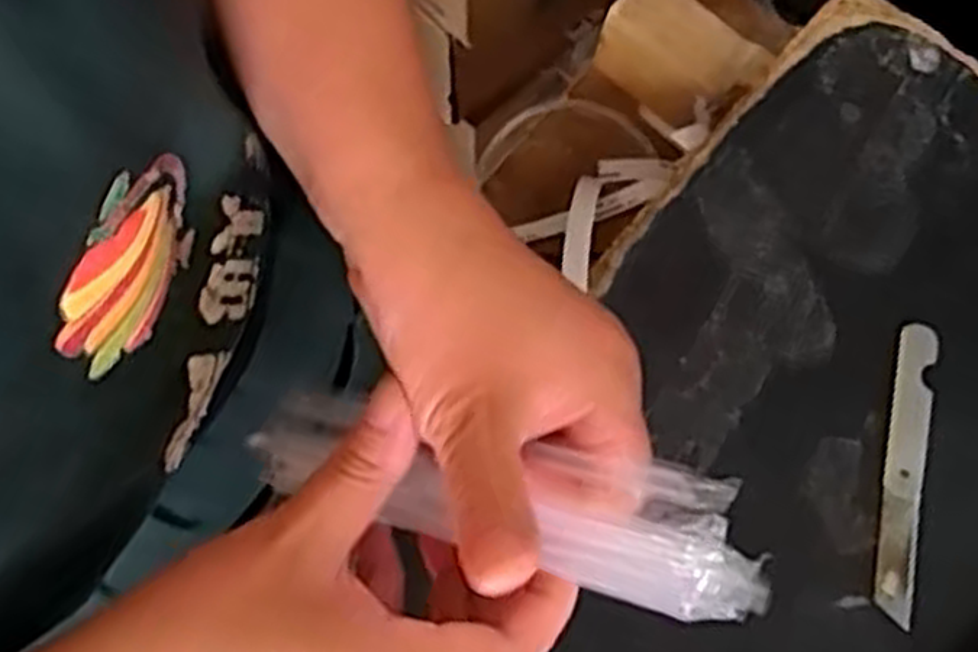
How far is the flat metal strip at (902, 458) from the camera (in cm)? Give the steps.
Edge pixels: (920, 323), (888, 619)
Real span ≈ 15.0 cm
Apparent span = √((920 - 888)² + (619 - 323)²) = 298 px
Focal length ≈ 1060 px
Distance from the camera = focal length · real span / apparent span = 1060 · 15.0 / 298 = 53.4 cm
